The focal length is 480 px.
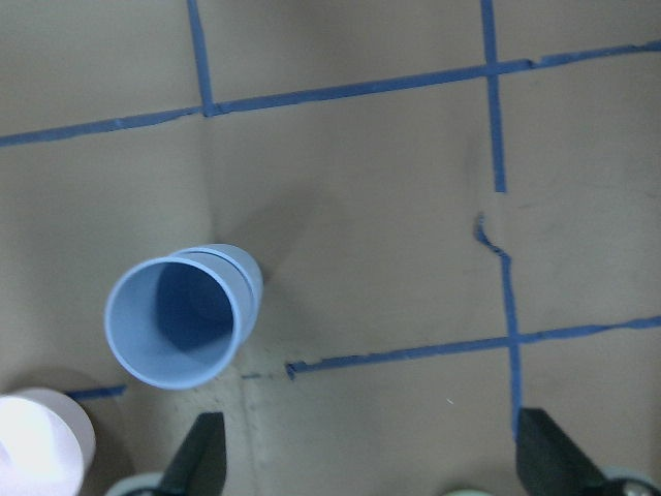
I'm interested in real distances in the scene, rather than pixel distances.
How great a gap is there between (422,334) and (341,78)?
0.769ft

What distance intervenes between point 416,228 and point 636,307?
210 millimetres

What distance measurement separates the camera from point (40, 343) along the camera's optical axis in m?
0.436

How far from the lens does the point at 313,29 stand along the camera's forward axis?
0.396m

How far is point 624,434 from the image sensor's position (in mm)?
440

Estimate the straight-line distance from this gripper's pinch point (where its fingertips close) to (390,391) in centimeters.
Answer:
29.0

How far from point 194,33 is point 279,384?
1.033ft

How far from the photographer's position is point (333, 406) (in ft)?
1.444

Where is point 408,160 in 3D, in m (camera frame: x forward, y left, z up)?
(0.409, -0.061, 0.072)

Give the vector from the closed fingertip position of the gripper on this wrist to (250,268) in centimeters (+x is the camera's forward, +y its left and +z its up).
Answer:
(22.3, 8.0, 4.1)

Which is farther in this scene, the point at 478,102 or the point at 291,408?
the point at 291,408

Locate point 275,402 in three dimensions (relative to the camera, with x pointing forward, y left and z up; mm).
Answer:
(440, 57, -146)

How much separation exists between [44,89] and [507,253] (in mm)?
423

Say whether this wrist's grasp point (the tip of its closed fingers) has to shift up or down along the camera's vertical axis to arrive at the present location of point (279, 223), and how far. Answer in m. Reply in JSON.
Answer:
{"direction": "up", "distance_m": 0.078}

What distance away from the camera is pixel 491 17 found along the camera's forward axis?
393 mm

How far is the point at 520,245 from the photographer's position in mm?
418

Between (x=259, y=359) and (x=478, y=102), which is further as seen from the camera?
(x=259, y=359)

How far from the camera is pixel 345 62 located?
1.310ft

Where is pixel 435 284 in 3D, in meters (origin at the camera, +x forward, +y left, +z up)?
(0.424, -0.087, -0.035)

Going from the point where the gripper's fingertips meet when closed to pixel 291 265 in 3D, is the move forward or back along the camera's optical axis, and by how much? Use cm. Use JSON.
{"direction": "forward", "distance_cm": 26.3}

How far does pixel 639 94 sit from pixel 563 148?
7.6 cm

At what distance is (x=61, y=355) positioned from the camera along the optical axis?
0.437 meters

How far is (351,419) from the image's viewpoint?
44.2 centimetres

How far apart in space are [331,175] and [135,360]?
0.212 meters
